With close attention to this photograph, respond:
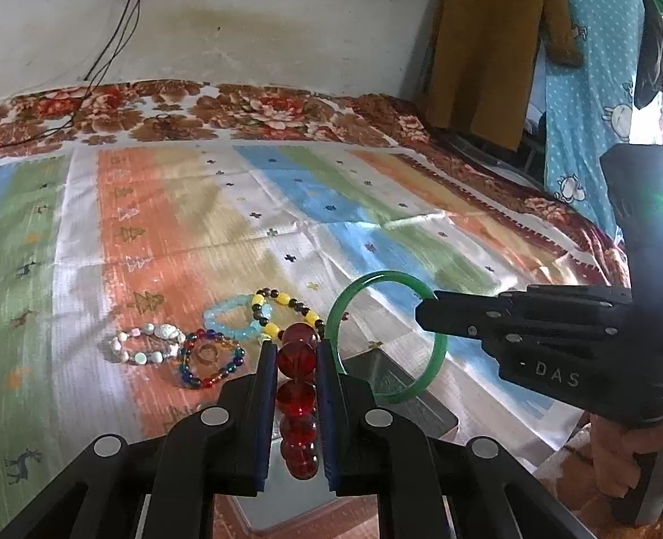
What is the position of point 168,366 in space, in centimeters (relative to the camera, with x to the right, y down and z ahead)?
(-14.2, 8.6, 27.4)

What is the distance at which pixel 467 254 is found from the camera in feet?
1.971

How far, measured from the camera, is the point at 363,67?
1246mm

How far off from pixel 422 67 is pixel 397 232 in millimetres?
1212

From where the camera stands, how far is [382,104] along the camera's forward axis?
1244 mm

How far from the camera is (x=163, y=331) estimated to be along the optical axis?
29.5cm

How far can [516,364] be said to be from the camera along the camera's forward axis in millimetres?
125

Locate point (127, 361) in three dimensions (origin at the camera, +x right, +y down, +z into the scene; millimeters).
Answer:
(-177, 82, 259)

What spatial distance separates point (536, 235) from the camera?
0.773m

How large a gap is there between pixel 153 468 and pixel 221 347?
26.1cm

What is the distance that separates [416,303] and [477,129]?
36.95 inches

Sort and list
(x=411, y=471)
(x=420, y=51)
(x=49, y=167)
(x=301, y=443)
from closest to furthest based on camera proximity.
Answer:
(x=411, y=471) < (x=301, y=443) < (x=49, y=167) < (x=420, y=51)

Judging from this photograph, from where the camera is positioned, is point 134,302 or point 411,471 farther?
point 134,302

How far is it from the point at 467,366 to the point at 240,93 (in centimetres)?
102.0

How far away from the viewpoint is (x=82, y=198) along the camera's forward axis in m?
0.442

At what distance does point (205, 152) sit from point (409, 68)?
1129 millimetres

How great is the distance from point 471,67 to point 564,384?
136.8cm

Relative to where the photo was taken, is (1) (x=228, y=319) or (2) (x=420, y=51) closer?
(1) (x=228, y=319)

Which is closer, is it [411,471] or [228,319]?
[411,471]

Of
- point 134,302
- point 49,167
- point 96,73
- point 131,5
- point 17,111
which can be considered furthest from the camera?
point 96,73

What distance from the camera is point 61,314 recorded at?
26.8 cm

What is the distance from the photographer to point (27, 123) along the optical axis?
59.2 centimetres

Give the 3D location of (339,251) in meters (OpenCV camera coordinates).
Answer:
(0.012, -0.026, 0.497)
